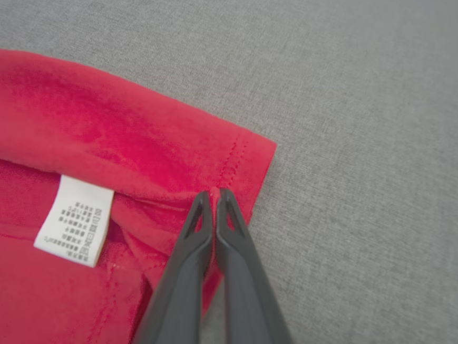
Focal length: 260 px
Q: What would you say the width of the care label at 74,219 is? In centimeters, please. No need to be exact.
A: 3 centimeters.
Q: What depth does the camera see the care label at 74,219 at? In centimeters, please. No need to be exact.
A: 11 centimeters.
